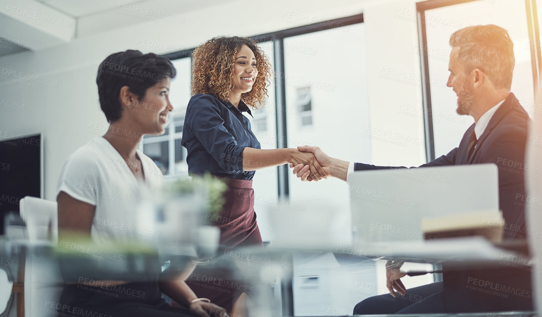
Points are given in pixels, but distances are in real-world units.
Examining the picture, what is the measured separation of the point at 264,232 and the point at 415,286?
505 millimetres

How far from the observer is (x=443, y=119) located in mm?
2465

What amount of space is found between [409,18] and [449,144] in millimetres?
769

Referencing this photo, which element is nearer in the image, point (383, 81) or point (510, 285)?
point (510, 285)

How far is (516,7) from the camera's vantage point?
2.40 m

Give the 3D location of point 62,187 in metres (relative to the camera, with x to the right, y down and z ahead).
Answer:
(-0.44, 0.06, 0.91)

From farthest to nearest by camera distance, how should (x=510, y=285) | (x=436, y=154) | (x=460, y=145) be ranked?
(x=436, y=154), (x=460, y=145), (x=510, y=285)

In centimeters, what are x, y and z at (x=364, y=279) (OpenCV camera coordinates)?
(20, 26, 94)

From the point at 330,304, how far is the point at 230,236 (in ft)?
1.13

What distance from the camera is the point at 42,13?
7.54 feet

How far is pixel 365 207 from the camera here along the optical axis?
0.94 m

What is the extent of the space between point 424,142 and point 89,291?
2014 millimetres

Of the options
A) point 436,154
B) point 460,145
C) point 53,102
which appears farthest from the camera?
point 436,154

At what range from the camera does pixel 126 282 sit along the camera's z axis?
3.04ft

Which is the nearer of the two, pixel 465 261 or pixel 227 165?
pixel 465 261

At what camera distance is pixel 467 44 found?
122 cm

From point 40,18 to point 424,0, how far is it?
210 cm

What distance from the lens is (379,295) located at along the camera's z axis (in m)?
1.05

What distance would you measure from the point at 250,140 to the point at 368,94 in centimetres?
136

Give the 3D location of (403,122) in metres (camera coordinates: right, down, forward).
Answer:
(0.75, -0.20, 2.45)

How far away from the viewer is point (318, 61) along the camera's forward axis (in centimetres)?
279

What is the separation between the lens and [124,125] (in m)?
0.98
